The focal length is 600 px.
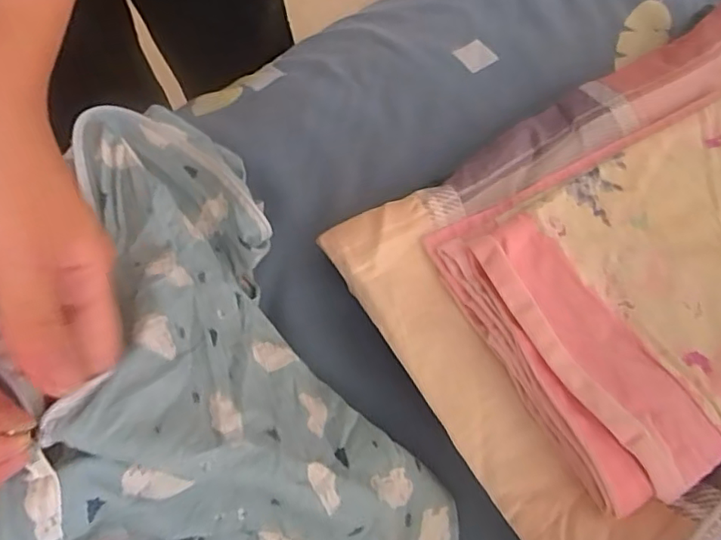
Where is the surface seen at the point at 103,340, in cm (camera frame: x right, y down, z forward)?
(-10.0, 2.6, 25.2)

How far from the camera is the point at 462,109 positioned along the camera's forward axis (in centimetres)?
47.4

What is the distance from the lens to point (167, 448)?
25.5 centimetres

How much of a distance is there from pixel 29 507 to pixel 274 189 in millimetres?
260

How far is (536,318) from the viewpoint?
0.35 metres

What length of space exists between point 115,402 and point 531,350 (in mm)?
216

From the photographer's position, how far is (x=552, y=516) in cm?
31.8

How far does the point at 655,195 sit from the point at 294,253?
0.26m

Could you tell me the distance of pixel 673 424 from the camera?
0.32 metres

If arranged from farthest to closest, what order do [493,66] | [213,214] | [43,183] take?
[493,66], [213,214], [43,183]

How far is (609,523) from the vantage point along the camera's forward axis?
0.32 metres

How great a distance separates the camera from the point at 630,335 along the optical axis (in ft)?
1.15

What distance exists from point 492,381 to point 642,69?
0.934 feet

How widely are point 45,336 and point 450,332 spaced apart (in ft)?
0.74

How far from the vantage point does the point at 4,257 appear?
0.21 metres

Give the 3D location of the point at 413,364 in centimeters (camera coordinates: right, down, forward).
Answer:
(3.2, 5.4, 35.7)

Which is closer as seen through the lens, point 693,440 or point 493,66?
point 693,440

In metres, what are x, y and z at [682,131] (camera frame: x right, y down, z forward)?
(0.241, -0.104, 0.418)

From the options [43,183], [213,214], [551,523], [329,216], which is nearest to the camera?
[43,183]

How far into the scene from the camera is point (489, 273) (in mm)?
366

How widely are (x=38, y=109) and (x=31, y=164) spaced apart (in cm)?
2.2

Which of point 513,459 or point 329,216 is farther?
point 329,216

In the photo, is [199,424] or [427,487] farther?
[427,487]
